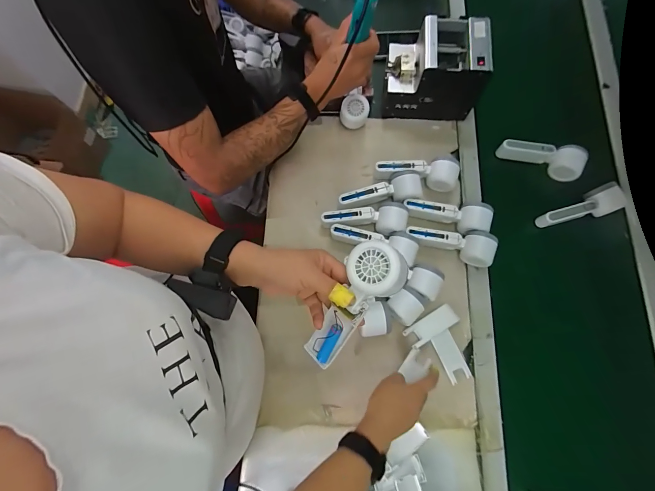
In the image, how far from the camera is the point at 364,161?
68.3 cm

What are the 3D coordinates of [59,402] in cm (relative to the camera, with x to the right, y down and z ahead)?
(-15.0, 8.8, 17.7)

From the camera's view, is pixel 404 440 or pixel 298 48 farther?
pixel 298 48

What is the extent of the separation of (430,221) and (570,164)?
291 mm

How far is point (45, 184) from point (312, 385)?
485mm

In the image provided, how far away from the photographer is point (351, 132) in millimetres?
698

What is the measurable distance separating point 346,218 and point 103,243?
39.0cm

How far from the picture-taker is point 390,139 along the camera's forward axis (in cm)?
69.3

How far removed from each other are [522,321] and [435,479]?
0.311 meters

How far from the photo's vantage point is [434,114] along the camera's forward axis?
0.679m

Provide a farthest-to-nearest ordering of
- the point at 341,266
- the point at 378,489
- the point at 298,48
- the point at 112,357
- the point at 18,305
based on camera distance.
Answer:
the point at 298,48 → the point at 378,489 → the point at 341,266 → the point at 112,357 → the point at 18,305

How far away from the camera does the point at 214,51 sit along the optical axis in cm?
59.0

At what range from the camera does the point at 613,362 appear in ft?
1.624

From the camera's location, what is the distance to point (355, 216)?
1.992ft

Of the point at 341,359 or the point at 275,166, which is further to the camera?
the point at 275,166

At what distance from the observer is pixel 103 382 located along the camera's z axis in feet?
0.651

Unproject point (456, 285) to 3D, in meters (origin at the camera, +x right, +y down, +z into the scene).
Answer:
(0.247, 0.077, 0.604)

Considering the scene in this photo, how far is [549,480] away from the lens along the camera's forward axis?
517 millimetres

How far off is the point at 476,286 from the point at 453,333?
10.3 cm

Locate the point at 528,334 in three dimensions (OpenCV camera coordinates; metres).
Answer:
(0.362, 0.160, 0.569)

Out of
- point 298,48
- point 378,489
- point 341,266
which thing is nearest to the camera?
point 341,266

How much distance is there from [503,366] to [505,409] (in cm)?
7.1

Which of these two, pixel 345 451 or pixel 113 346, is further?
pixel 345 451
